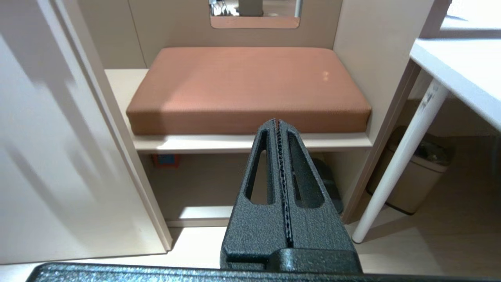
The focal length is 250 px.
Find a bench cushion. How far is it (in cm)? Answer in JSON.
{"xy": [214, 90], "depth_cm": 75.4}
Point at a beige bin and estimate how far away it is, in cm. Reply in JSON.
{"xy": [423, 171], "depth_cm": 88.6}
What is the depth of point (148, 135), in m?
0.740
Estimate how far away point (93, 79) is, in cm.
47.3
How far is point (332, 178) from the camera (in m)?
1.036
